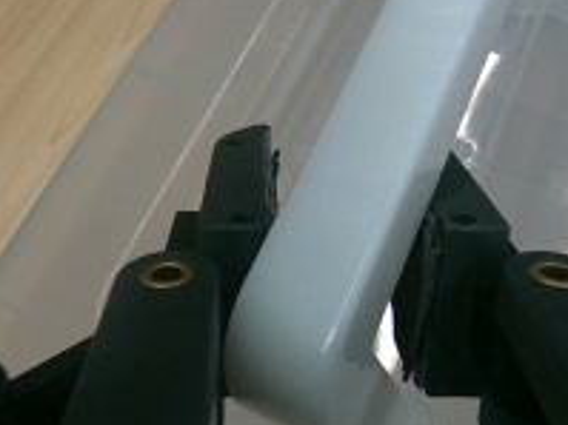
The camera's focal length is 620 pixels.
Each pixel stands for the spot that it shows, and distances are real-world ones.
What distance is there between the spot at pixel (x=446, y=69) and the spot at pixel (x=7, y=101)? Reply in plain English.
The distance of the spot at pixel (x=446, y=69) from the spot at pixel (x=7, y=101) is about 0.328m.

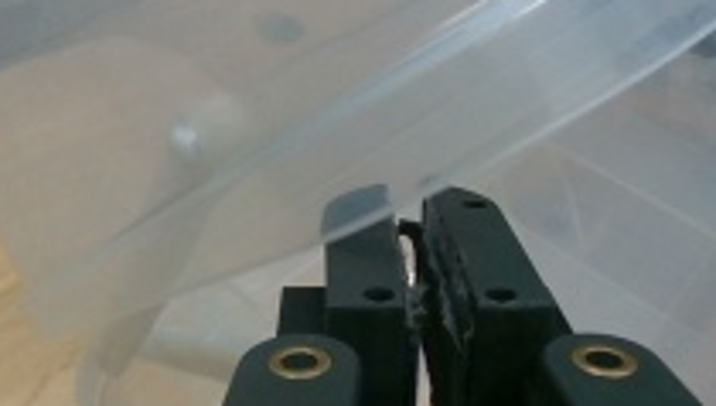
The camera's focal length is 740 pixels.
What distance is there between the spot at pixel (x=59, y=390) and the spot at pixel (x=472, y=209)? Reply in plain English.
The distance of the spot at pixel (x=59, y=390) from the spot at pixel (x=472, y=209) is about 0.262m.

